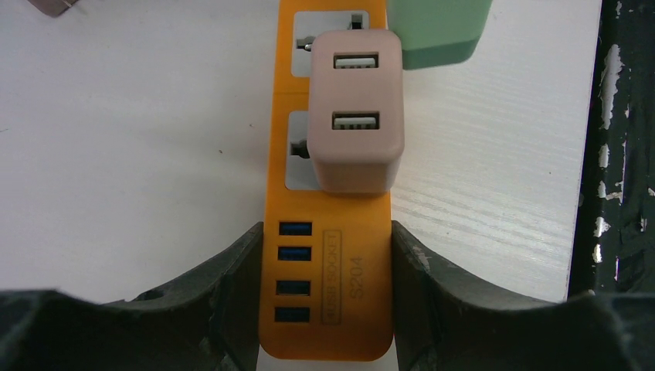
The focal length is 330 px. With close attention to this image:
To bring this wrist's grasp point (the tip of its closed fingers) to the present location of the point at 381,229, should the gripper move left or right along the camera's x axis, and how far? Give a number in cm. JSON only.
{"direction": "right", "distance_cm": 2.0}

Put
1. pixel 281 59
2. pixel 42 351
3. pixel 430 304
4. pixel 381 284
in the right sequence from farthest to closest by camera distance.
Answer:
pixel 281 59
pixel 381 284
pixel 430 304
pixel 42 351

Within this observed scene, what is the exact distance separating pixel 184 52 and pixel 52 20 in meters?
0.09

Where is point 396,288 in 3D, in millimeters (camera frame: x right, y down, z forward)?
(23, 37, 120)

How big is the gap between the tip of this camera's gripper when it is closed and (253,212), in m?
0.04

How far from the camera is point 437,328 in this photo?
77mm

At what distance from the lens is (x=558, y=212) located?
0.15 m

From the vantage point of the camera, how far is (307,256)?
12.4 cm

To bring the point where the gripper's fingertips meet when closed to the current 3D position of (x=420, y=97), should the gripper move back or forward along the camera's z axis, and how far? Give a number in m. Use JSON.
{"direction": "forward", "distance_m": 0.021}

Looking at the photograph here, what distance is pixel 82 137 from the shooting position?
181 mm

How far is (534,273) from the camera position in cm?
14.6

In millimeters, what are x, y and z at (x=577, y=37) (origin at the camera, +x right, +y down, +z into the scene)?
(127, -78, 172)

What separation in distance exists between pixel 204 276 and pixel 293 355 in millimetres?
51

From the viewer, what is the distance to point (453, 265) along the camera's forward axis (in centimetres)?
9.6

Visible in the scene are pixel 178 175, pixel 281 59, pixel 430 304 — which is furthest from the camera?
pixel 178 175

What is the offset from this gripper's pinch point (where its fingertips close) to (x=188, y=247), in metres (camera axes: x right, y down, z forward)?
(-0.068, 0.011, 0.011)

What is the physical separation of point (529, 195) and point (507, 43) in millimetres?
82

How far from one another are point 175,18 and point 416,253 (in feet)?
0.63

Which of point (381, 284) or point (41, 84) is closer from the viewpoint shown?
point (381, 284)

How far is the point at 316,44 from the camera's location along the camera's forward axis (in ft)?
0.31

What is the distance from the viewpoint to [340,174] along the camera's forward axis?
9.4 cm

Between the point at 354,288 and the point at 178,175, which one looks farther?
the point at 178,175

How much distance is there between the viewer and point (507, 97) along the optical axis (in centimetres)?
16.7

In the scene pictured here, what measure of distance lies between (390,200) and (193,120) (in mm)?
116

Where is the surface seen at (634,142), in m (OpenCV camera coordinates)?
(0.142, -0.021, 0.155)

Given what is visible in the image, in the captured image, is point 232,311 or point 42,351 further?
point 232,311
